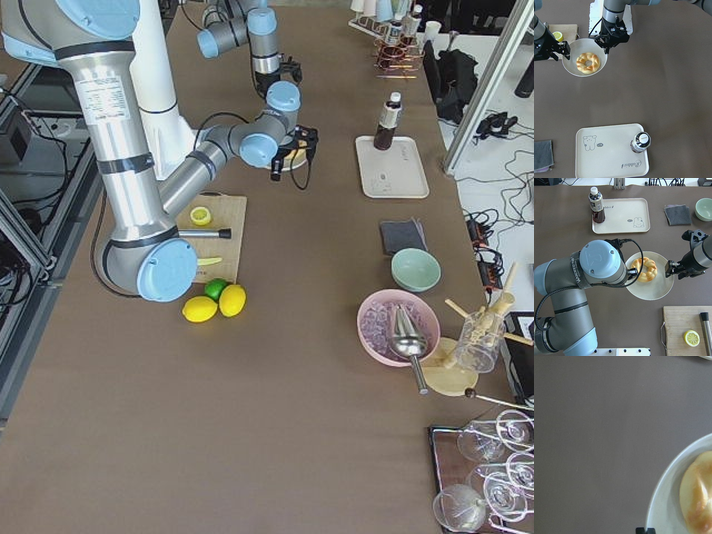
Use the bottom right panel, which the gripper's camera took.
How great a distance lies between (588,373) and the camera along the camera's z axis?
0.312m

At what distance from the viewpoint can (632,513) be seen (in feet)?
0.986

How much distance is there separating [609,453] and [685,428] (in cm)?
15.7

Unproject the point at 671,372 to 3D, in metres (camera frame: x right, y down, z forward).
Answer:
(0.095, -0.144, 0.337)

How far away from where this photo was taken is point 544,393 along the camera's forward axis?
298mm

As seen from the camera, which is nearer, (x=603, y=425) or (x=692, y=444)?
(x=692, y=444)

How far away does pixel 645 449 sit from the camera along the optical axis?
1.037 ft

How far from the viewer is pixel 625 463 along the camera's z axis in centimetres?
30.7

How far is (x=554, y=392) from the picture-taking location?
0.300 metres

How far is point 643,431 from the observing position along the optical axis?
31.8 centimetres

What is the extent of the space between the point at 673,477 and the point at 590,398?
208 millimetres

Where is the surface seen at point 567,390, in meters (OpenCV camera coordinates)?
(-0.095, -0.094, 0.304)

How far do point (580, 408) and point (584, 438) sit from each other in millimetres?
51

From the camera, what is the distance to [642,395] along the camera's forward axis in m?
0.323

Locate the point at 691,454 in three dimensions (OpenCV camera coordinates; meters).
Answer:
(0.071, 0.010, 0.174)

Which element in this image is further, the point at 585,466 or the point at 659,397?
the point at 659,397

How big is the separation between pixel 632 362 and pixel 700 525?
292 mm

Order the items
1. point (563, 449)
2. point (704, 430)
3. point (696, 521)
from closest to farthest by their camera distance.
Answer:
point (696, 521), point (563, 449), point (704, 430)

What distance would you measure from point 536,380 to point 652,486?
0.271m

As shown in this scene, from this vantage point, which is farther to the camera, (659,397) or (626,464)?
(659,397)

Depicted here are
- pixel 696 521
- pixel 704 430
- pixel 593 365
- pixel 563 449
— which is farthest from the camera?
pixel 704 430

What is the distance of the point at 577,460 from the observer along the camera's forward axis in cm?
29.5

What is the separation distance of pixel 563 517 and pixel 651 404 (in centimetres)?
24.9
